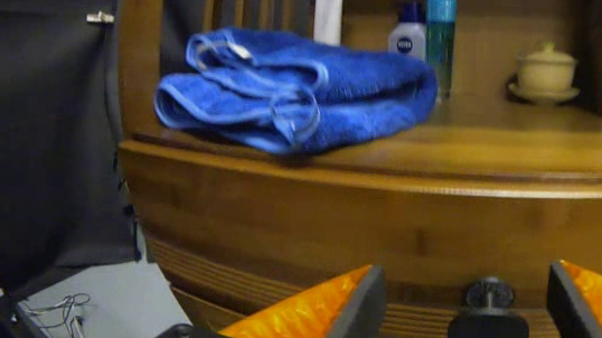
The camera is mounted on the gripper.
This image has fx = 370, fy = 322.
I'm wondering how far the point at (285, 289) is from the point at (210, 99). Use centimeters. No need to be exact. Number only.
14
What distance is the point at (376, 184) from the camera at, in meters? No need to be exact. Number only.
0.17
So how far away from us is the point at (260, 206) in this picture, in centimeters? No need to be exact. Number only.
21
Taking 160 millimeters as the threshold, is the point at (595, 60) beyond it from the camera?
yep
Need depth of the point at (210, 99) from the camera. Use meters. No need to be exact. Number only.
0.24
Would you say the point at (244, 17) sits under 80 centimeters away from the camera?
yep
